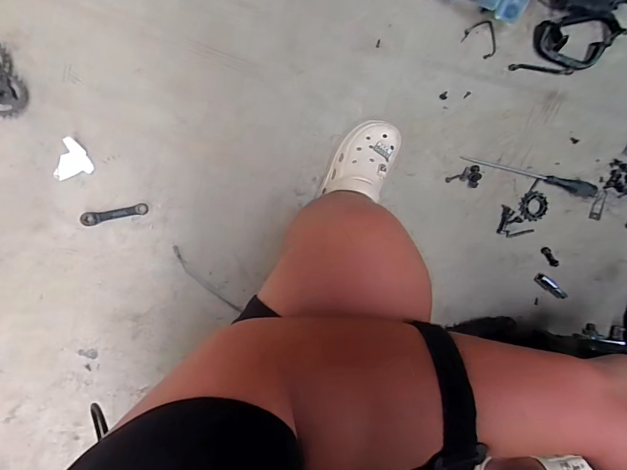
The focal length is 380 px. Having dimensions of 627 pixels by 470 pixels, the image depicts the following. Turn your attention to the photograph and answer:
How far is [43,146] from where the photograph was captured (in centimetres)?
74.3

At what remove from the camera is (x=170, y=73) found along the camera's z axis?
0.738m

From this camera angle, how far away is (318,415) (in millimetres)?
194

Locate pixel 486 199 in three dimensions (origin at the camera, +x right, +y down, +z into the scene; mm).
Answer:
(369, -76, 803)

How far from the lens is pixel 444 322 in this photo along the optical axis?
0.857 meters

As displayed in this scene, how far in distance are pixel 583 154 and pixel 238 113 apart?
0.751 metres

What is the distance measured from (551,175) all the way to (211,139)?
72.4 cm

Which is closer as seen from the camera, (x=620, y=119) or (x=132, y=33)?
(x=132, y=33)

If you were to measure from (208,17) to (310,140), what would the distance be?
298mm

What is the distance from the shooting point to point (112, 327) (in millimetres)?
791

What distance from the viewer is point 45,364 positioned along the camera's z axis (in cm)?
78.1

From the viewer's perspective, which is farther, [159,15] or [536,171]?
[536,171]

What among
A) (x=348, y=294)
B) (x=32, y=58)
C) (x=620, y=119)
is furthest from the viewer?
(x=620, y=119)

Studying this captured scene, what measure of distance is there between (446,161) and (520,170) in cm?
16.0

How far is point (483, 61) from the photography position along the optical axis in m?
0.782

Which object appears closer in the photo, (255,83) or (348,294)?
(348,294)

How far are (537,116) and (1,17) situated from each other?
42.70 inches

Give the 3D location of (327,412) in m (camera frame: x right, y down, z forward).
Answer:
(0.007, 0.092, 0.196)

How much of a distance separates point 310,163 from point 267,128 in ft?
0.366

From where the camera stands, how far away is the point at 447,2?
0.776m

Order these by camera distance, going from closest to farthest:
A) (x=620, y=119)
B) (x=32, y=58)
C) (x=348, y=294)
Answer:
(x=348, y=294) → (x=32, y=58) → (x=620, y=119)

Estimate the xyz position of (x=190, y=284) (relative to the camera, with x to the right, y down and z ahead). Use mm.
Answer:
(-257, 105, 790)

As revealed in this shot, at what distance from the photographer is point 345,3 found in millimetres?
744
